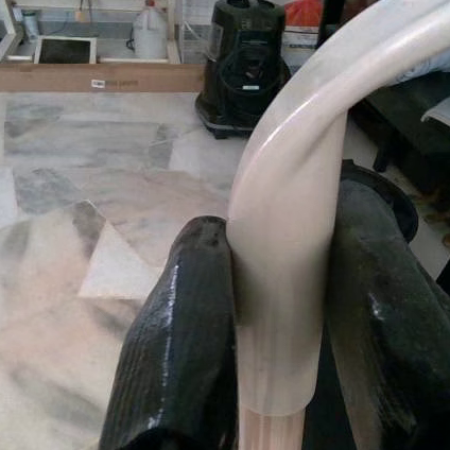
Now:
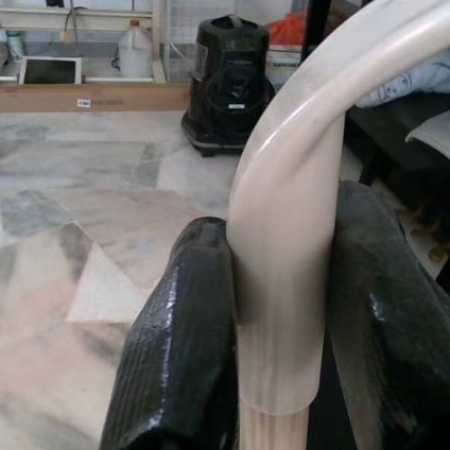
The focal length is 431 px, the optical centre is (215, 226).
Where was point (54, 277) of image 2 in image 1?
[67, 254]
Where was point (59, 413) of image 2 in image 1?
[70, 384]
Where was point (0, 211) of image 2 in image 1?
[14, 189]
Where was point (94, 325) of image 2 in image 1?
[105, 301]
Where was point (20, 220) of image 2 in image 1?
[34, 197]
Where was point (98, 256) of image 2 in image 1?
[110, 234]
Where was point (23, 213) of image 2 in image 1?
[37, 191]
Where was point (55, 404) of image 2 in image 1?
[66, 376]
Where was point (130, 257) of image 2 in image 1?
[141, 236]
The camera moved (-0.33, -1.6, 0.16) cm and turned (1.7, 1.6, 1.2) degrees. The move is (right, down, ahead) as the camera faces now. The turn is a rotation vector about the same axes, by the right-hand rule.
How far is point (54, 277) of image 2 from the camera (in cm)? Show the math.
In image 1: (67, 254)
Lens distortion: small
Without the rotation = (67, 254) rotated by (-1.7, -1.6, -1.2) degrees = (54, 270)
Shift in y = 270 − 277 = -7 px, too small to triangulate
Estimated depth ≈ 101.3 cm
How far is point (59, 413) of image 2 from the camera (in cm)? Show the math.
In image 1: (70, 384)
Lens distortion: small
Without the rotation = (70, 384) rotated by (-1.7, -1.6, -1.2) degrees = (58, 404)
Shift in y = 404 − 413 = -9 px, too small to triangulate
Estimated depth ≈ 77.6 cm
